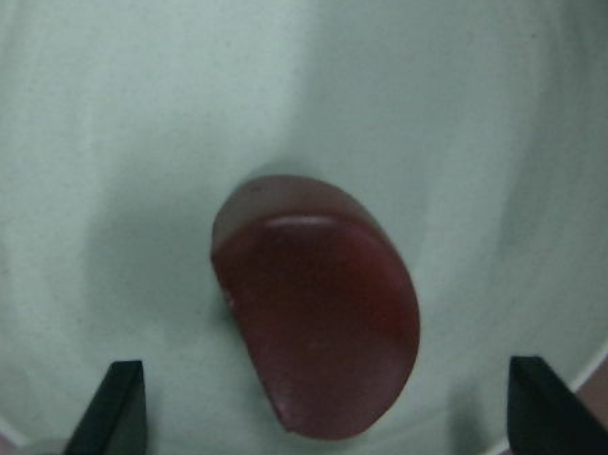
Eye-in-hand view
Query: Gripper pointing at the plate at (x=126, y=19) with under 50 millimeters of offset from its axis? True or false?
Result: False
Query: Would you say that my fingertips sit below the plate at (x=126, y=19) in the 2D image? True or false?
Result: True
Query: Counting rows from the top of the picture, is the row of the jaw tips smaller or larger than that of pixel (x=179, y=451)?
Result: Smaller
